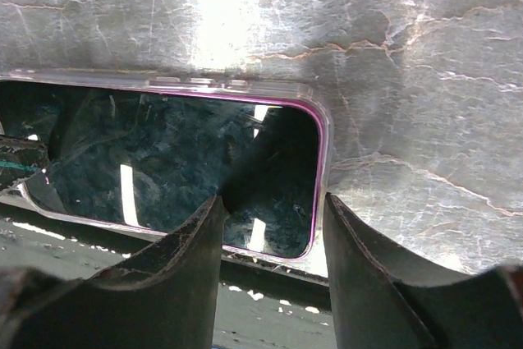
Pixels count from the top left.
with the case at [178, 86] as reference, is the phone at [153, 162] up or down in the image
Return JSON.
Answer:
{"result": "down"}
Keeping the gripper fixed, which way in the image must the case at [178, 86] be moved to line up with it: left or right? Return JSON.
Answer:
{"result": "right"}
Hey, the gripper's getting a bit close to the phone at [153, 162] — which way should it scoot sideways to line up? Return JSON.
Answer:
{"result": "left"}
